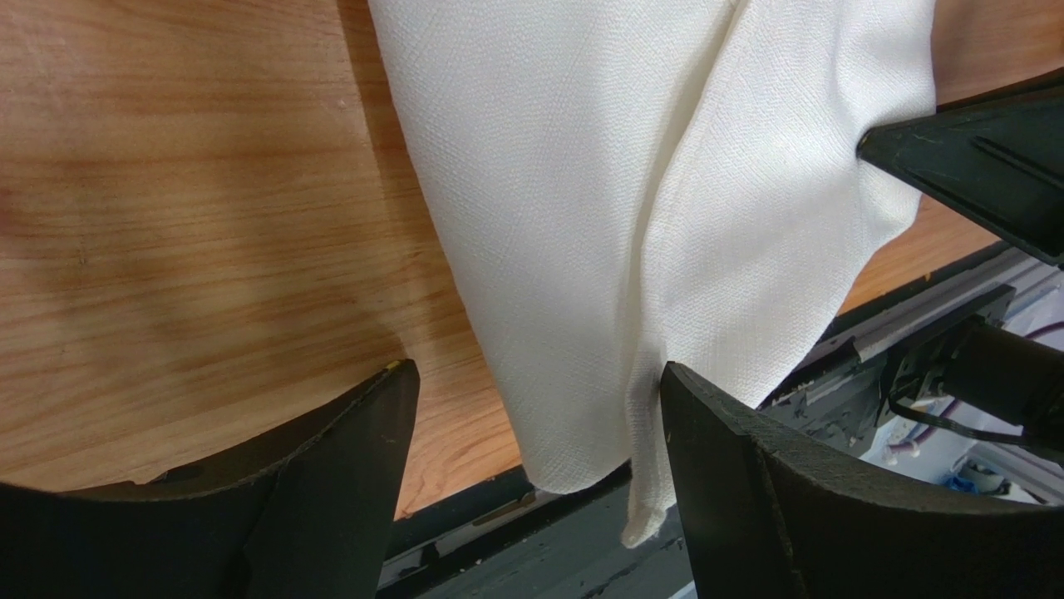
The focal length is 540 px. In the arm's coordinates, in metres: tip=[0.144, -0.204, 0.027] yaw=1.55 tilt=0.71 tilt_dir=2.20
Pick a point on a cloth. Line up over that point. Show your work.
Cloth: at (662, 210)
Going straight down, the gripper lands at: (536, 373)
Offset right in the picture ≈ 0.048 m
Offset up in the picture ≈ 0.037 m
Picture right, in the arm's axes = (cos(yaw), sin(yaw)) = (cos(1.55), sin(1.55)) = (0.021, 1.000)
Picture up, in the arm's axes = (-sin(yaw), cos(yaw)) = (-1.000, 0.021)
Move = offset right * picture right + offset up * picture up = 0.048 * (0.021, 1.000) + 0.037 * (-1.000, 0.021) = (-0.036, 0.049) m
New position = tip + move = (0.144, -0.204) + (-0.036, 0.049) = (0.108, -0.155) m
Length of the move = sqrt((-0.036)^2 + 0.049^2) = 0.061 m
Lined up already (within 0.02 m)? 0.061 >= 0.02, so no
